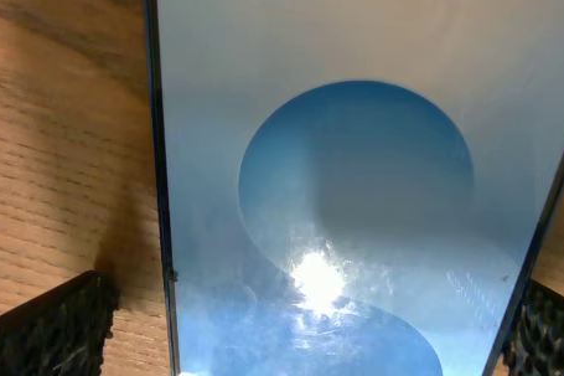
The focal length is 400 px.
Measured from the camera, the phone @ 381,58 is 0.066 metres away.
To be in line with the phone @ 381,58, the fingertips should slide 0.013 metres to the right.
